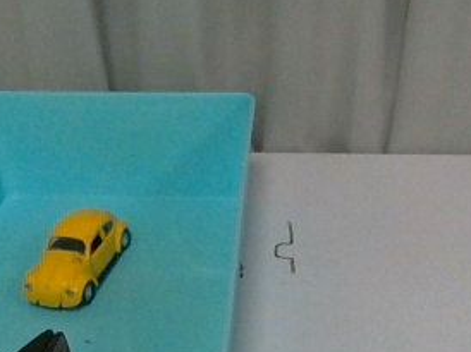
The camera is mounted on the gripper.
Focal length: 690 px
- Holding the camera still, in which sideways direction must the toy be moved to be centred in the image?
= right
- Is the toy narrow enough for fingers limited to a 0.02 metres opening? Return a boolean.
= false
